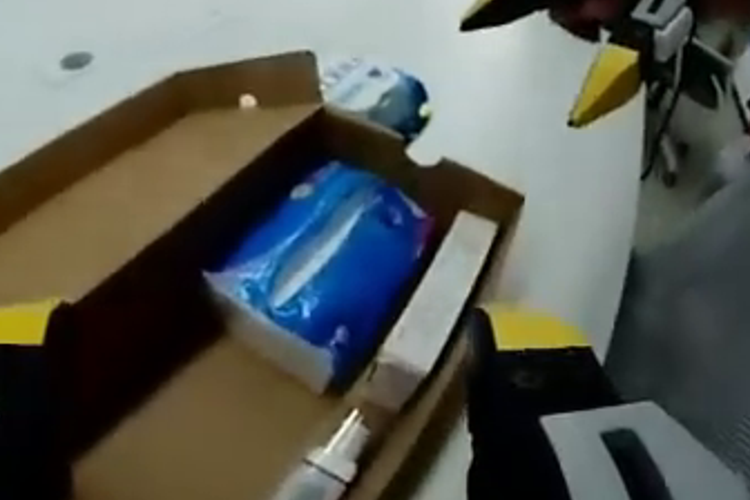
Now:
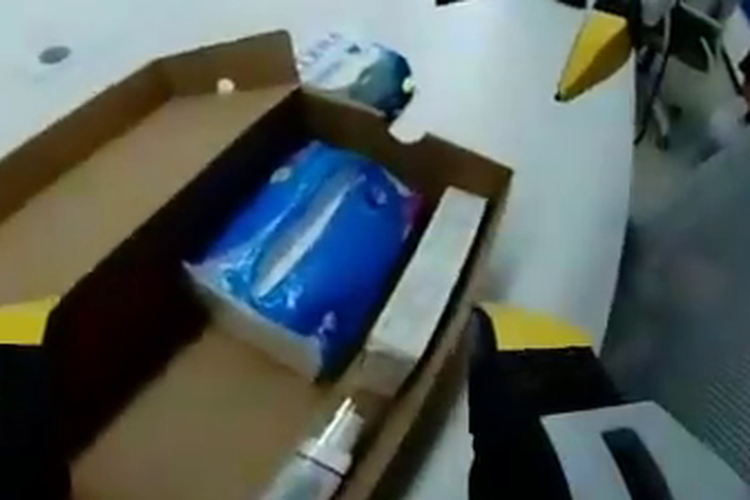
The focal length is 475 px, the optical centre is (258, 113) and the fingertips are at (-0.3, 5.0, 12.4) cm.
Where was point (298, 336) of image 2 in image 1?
[311, 347]
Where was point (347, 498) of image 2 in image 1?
out of view
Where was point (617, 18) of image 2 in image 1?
[630, 52]
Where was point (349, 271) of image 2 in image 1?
[362, 287]
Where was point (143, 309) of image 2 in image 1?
[159, 313]
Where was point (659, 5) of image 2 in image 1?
[671, 41]
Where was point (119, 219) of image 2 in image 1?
[139, 226]
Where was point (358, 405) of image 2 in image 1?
[364, 416]
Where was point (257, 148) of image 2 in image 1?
[278, 164]
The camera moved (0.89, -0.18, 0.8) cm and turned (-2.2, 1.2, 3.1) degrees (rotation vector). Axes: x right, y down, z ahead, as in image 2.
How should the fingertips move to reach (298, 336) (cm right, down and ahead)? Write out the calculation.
Match in image 1: (311, 347)
Lens distortion: too large to triangulate
Depth by eye ≈ 22.1 cm
Right of the camera ≈ 2.0 cm
Down from the camera ≈ 11.3 cm
From the fingertips = (right, down, depth) - fingertips = (2.0, 11.3, 22.1) - (-0.3, 5.0, 12.4) = (2.3, 6.3, 9.7) cm
Would the fingertips close on that exact spot? no
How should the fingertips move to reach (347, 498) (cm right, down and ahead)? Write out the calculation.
Match in image 1: out of view, so can't triangulate
Depth by eye ≈ 15.6 cm
Right of the camera ≈ 3.9 cm
Down from the camera ≈ 17.1 cm
From the fingertips = (right, down, depth) - fingertips = (3.9, 17.1, 15.6) - (-0.3, 5.0, 12.4) = (4.2, 12.1, 3.2) cm
Would the fingertips close on that exact spot? no
